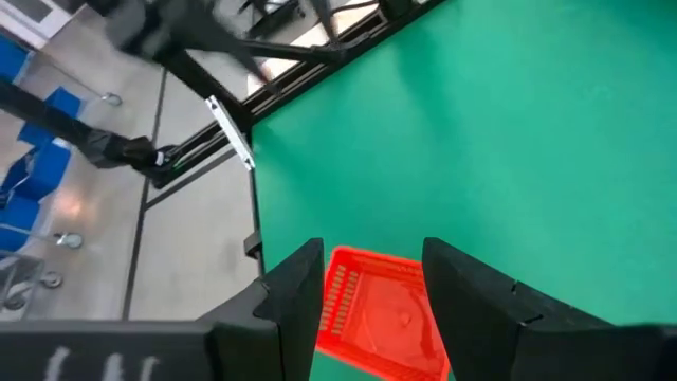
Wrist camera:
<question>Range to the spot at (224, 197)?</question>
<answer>about 84.8 in</answer>
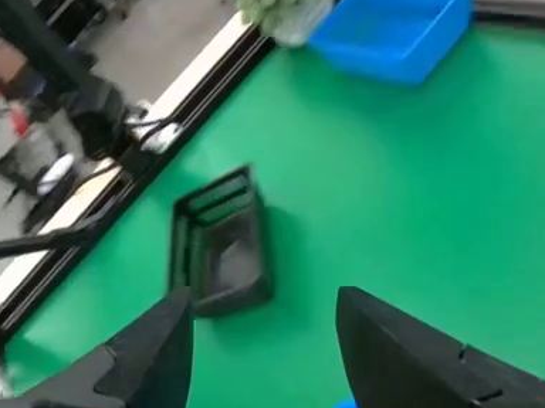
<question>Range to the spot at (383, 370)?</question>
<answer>about 3.3 in</answer>
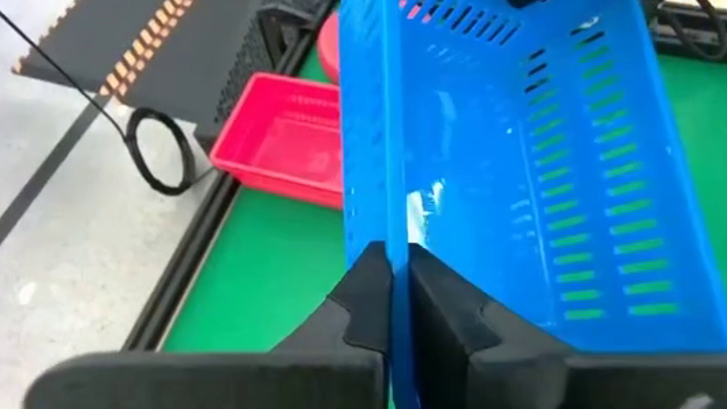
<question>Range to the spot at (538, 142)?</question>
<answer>about 8.7 in</answer>
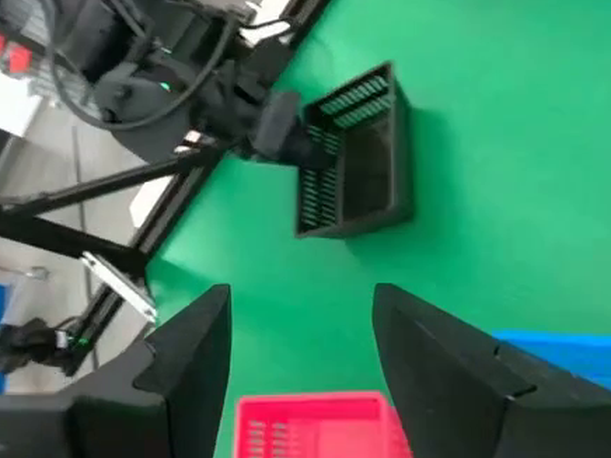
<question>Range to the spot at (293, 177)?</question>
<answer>about 21.7 in</answer>
